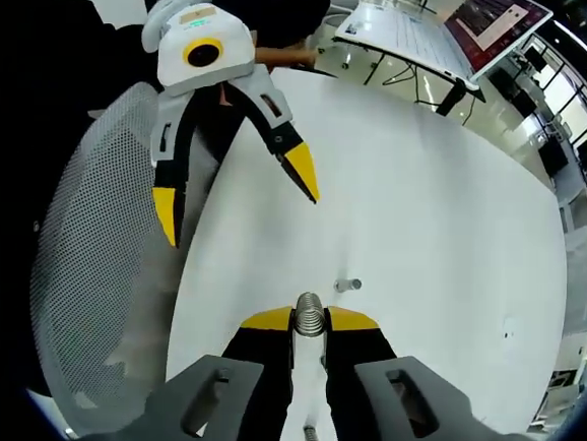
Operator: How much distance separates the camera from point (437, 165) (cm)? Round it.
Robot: 33cm
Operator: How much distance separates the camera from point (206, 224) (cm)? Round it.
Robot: 27cm
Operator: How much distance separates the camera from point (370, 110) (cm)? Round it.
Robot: 36cm
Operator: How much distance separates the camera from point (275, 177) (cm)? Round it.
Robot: 30cm
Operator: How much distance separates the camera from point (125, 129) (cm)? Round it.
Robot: 16cm
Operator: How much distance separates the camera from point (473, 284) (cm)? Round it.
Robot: 26cm
